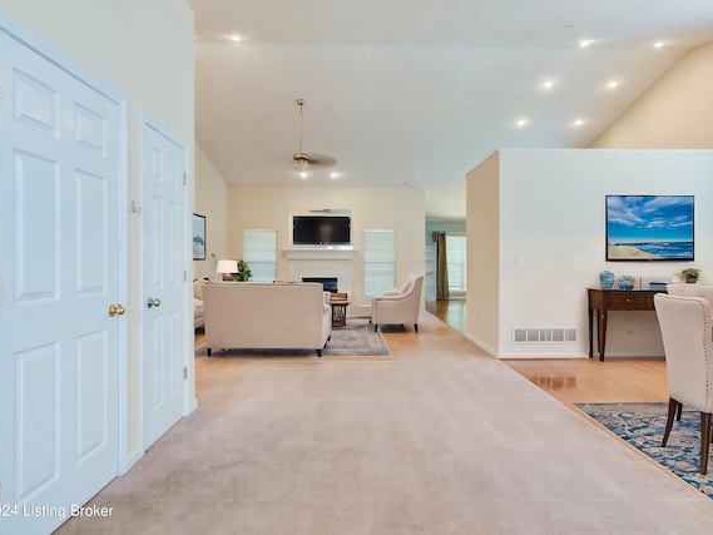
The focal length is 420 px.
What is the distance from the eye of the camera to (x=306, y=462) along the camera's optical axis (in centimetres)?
242

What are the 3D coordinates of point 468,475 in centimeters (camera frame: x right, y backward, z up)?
(61, -225, -113)

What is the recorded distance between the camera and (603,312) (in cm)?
472

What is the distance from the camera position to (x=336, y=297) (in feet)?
25.3

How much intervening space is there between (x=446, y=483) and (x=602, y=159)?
4.50 m

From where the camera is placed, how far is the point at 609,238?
196 inches

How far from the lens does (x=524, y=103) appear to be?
6396mm

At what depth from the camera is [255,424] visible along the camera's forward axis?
3043mm

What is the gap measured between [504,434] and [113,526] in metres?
2.26

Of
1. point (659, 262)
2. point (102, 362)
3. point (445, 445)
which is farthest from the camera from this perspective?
point (659, 262)

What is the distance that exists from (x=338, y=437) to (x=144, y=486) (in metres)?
1.13

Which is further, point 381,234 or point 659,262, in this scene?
point 381,234

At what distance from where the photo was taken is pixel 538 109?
6.55 m

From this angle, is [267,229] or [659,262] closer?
[659,262]

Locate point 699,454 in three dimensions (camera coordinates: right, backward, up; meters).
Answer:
(2.07, -2.43, -1.13)

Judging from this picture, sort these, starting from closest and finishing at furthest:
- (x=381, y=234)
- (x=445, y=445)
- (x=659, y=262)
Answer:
1. (x=445, y=445)
2. (x=659, y=262)
3. (x=381, y=234)

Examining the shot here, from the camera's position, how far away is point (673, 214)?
194 inches

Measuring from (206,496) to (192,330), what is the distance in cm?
157

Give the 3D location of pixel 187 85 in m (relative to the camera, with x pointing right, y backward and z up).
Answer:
(-1.32, -3.34, 1.43)

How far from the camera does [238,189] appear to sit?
9374 millimetres

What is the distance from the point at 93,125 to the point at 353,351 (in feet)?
13.1

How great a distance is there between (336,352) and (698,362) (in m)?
3.86

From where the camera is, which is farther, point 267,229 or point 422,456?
point 267,229
